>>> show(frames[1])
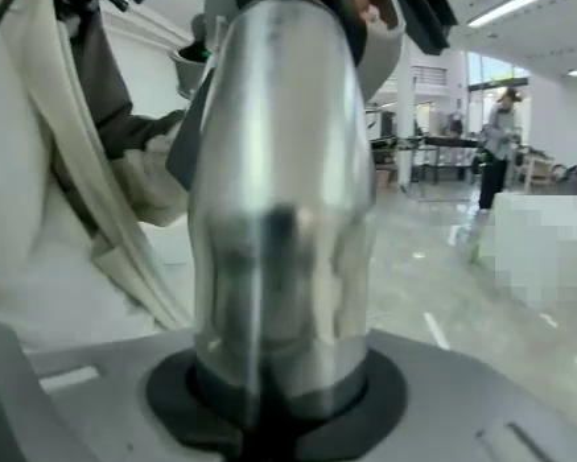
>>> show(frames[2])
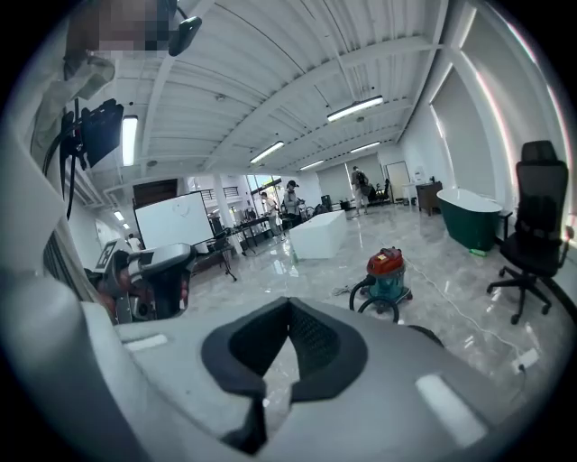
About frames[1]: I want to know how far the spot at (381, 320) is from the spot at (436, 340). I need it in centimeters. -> 31.3 cm.
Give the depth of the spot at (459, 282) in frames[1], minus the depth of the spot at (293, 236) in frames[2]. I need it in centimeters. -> -117.3 cm.
